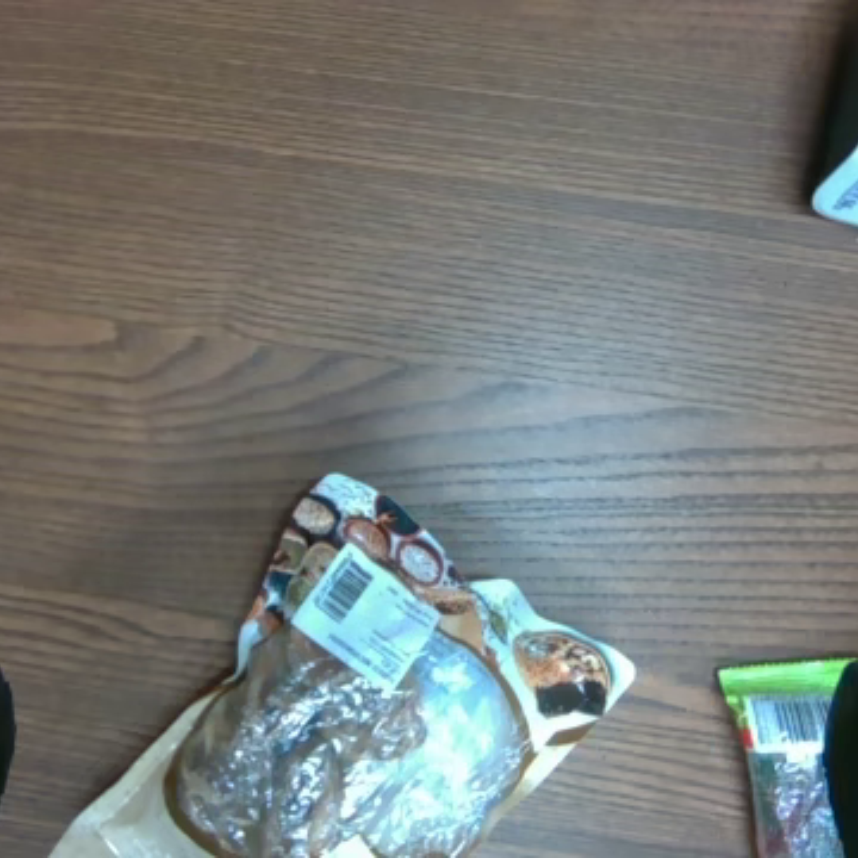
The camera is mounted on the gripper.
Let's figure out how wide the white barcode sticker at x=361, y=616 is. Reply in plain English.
Somewhere near 48 mm.
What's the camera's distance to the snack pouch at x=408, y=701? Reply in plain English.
301 mm from the camera.
